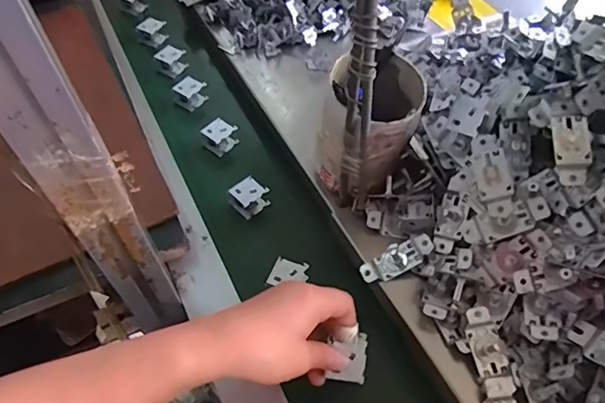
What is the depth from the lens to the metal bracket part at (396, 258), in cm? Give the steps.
Edge pixels: (362, 278), (431, 240)
True span across the line of sight ~ 6.7 cm
Span in the image = sqrt((431 - 362)**2 + (278 - 240)**2) = 79 px
Focal length ~ 500 px
Distance from the camera = focal length * true span / span in the image = 500 * 6.7 / 79 = 42.4 cm
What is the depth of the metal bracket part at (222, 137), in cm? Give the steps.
Edge pixels: (207, 148), (236, 125)
True span across the line of sight ~ 4.2 cm
Span in the image = sqrt((236 - 207)**2 + (148 - 125)**2) = 37 px
Distance from the camera = focal length * true span / span in the image = 500 * 4.2 / 37 = 56.8 cm
